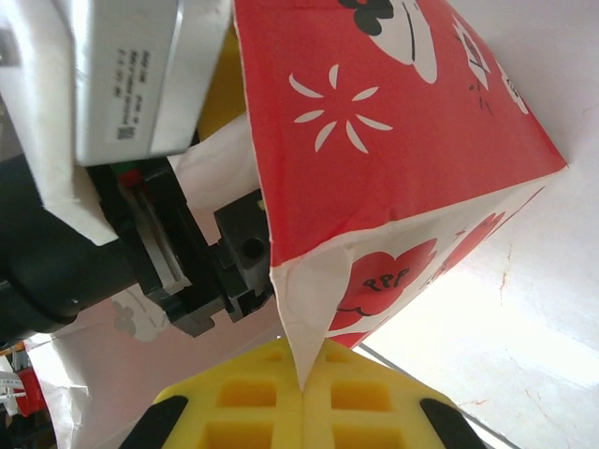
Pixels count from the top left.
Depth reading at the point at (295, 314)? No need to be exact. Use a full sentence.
The scene depth at the point at (295, 314) is 0.07 m.

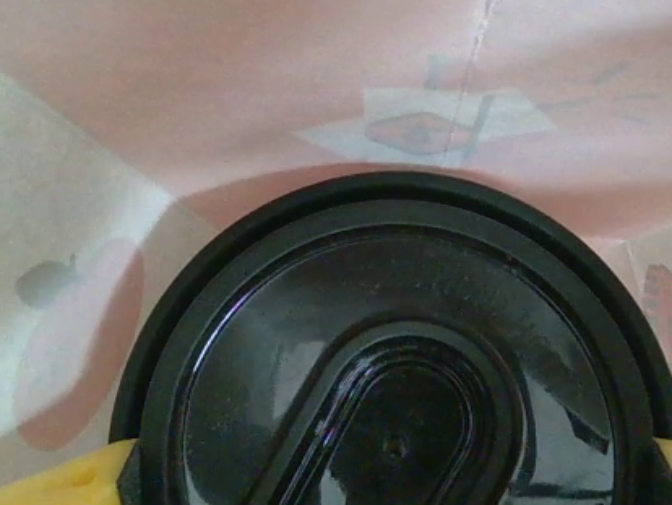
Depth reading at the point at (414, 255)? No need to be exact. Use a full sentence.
The scene depth at the point at (414, 255) is 0.10 m.

